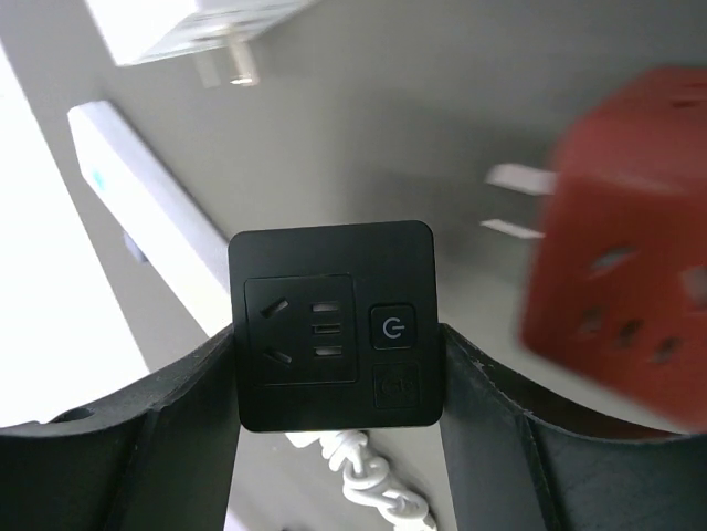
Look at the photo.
How far is the spot at pixel [137, 97] from where the picture was taken (meters)?
Answer: 0.302 m
How far is the spot at pixel [299, 383] from where the picture was taken (meters)?
Answer: 0.124 m
How far is the spot at pixel [423, 379] from where the picture was taken (meters)?
Answer: 0.123 m
How far is the spot at pixel [631, 194] from where the picture was taken (meters)?
Answer: 0.069 m
How far is the spot at pixel [692, 164] from where the picture was taken (meters)?
Answer: 0.064 m
